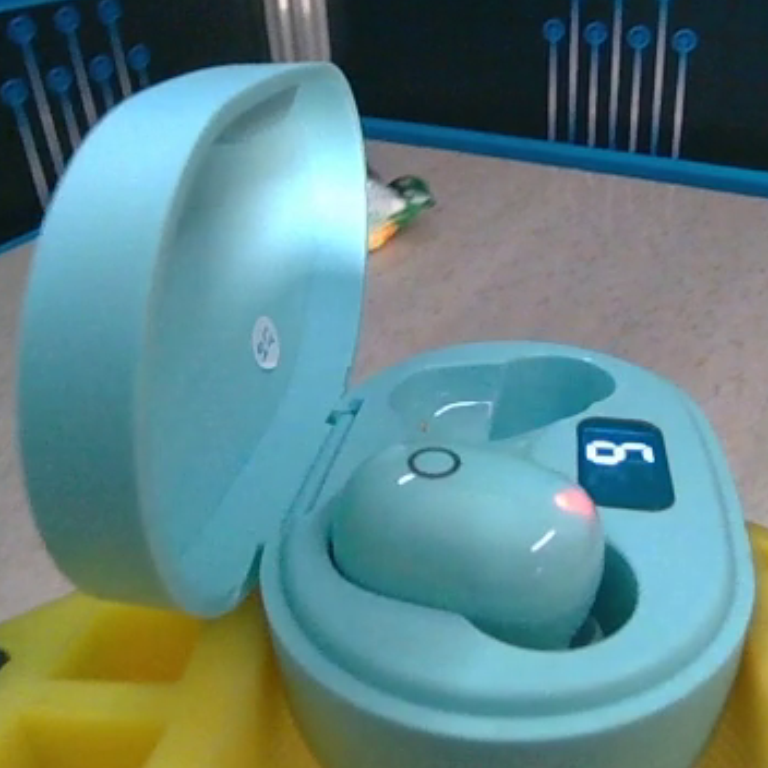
**Question:** Dragging the charging case @ (197, 430) to the right in the image: toward the centre or away from the centre?
**Answer:** Toward the centre

**Question:** If the robot grabbed at the view's centre and missed the lid, on which side of the lid did that attempt land, right or left?
**Answer:** Right

**Question:** If this photo were rotated 90 degrees clockwise, would the seated earbud @ (478, 533) be below or above the lid?
**Answer:** Below

**Question:** After applying np.flipud to the image, which would appear higher, the lid or the seated earbud @ (478, 533)?
**Answer:** The seated earbud

**Question:** A horizontal line sweeps down the photo from the top edge. Which of the seated earbud @ (478, 533) or the lid does it touch first?
**Answer:** The lid

